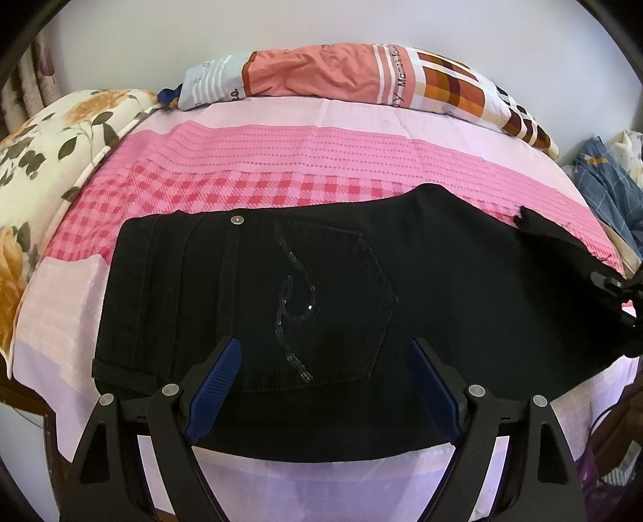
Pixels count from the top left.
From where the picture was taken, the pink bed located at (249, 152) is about 29.2 cm away.
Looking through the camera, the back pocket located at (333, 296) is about 16.7 cm away.
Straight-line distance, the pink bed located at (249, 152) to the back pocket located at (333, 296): 24.0 cm.
